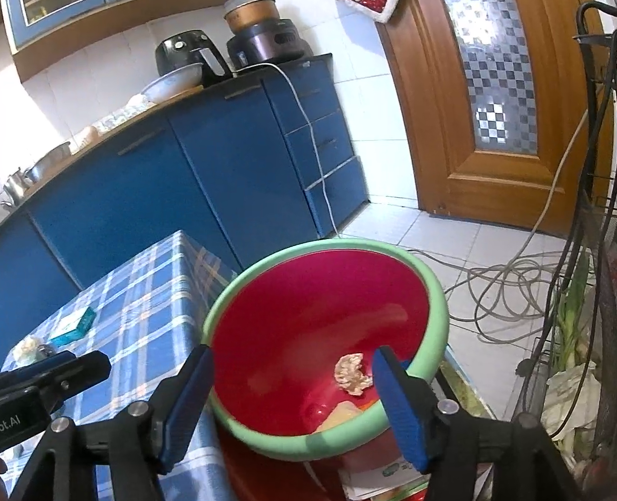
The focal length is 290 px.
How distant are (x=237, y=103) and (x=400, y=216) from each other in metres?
0.86

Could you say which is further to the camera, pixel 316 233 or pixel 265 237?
pixel 316 233

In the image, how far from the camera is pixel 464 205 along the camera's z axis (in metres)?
1.07

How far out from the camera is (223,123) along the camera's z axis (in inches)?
32.75

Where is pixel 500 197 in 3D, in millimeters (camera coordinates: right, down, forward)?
(741, -219, 941)

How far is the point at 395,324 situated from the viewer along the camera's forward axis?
1.212 ft

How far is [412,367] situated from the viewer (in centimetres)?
17.1

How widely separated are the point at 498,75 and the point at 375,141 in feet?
2.15

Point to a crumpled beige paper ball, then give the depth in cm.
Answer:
[351, 374], 41.5 cm

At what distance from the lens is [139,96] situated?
81.5 centimetres

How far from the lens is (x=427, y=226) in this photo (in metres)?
1.19

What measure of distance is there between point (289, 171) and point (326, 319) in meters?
0.78

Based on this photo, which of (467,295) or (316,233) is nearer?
(467,295)

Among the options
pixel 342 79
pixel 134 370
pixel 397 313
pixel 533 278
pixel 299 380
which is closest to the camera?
pixel 134 370

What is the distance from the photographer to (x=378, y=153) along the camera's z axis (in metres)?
1.27

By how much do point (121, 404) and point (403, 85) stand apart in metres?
1.17

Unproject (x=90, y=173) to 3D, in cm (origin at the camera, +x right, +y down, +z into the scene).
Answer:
(-55.1, -21.0, 57.4)

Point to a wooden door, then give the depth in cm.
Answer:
(488, 93), 75.3 cm

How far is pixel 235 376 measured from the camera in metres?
0.30
